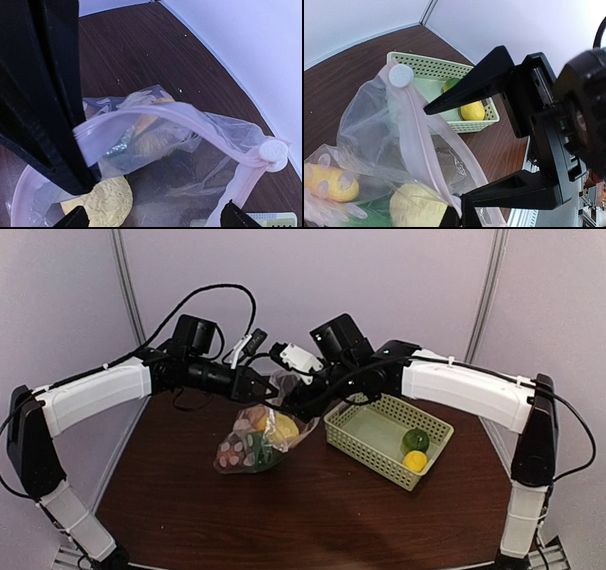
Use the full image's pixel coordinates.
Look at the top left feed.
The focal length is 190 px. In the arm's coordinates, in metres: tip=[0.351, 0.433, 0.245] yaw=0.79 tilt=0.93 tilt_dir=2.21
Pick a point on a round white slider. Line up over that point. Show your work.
Round white slider: at (274, 149)
Where the gripper would land: (128, 212)
Offset right in the picture ~ 0.055 m
Offset up in the picture ~ 0.026 m
Picture right, in the arm's axes = (cos(yaw), sin(yaw)) = (cos(0.79), sin(0.79)) = (0.704, 0.710)
Picture up, in the arm's axes = (-sin(yaw), cos(yaw)) = (-0.710, 0.704)
Move = offset right * picture right + offset up * picture up = 0.055 * (0.704, 0.710) + 0.026 * (-0.710, 0.704) = (0.020, 0.057) m
New position = tip + move = (0.351, 0.433) + (0.020, 0.057) = (0.371, 0.490) m
Distance to move = sqrt(0.020**2 + 0.057**2) = 0.060 m
Lined up already (within 0.02 m)? 0.060 >= 0.02, so no
